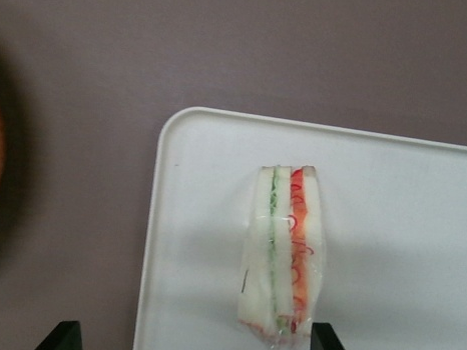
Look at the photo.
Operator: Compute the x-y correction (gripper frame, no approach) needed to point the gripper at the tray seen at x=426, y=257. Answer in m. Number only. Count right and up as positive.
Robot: [0.189, -0.025]
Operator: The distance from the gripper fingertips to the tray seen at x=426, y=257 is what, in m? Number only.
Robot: 0.259
